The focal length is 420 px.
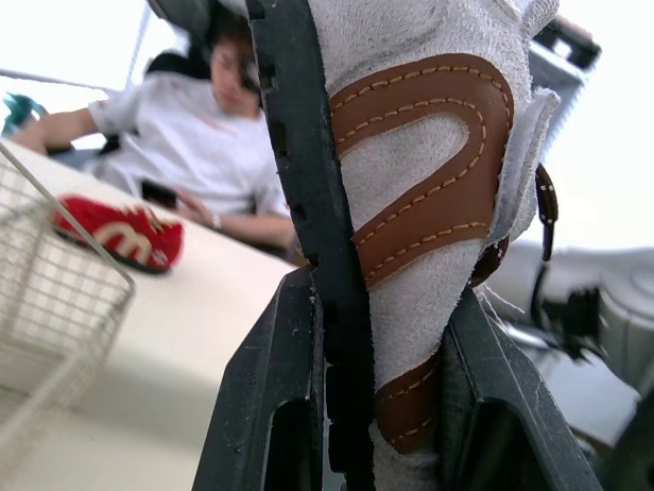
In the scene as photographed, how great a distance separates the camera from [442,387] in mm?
67

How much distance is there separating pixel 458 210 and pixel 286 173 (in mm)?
31

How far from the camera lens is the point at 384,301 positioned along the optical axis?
69 millimetres

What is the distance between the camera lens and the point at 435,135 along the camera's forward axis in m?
0.071

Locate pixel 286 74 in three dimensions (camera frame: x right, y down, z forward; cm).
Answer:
(-0.7, -3.1, 7.6)

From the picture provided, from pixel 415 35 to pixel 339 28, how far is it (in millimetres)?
14

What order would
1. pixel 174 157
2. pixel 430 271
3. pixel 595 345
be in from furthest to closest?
pixel 174 157 > pixel 595 345 > pixel 430 271

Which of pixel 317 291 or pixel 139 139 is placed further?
pixel 139 139

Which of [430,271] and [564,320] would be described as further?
[564,320]

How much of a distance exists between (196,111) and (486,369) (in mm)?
1182

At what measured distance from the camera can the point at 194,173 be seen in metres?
1.034

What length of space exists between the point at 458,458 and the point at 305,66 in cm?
7.0

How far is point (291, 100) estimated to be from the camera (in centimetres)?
7.6

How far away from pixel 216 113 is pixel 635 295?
1.079 m

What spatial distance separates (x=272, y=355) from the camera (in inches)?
2.51

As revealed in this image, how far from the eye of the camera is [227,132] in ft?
3.606

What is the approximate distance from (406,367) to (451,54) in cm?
5.4

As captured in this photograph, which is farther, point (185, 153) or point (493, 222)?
point (185, 153)

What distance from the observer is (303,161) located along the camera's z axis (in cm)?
7.5

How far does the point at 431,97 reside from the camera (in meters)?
0.072

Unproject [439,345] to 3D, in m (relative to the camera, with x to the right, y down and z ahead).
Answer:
(0.018, 0.016, 0.068)

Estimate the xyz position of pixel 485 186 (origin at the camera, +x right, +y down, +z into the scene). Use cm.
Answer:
(2.6, -1.0, 7.0)

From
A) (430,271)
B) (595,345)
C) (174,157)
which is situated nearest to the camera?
(430,271)
